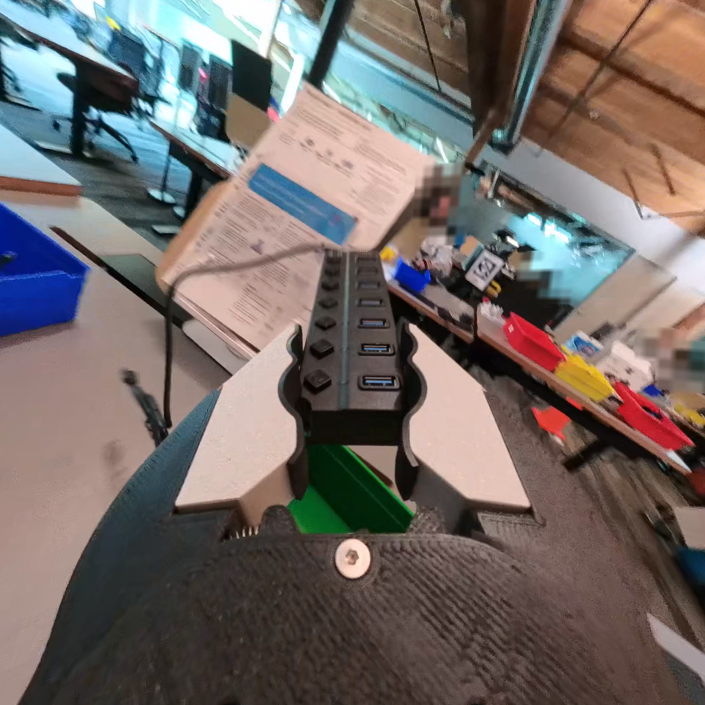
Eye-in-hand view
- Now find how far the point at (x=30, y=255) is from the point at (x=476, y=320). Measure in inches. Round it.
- approximately 73 in
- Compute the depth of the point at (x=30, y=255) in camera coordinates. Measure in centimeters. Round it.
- approximately 49 cm
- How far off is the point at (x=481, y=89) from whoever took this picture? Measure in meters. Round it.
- approximately 3.95 m
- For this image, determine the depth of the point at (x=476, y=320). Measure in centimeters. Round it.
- approximately 182 cm
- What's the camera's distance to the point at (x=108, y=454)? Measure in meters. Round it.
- approximately 0.38 m
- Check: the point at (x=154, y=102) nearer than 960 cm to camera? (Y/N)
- Y
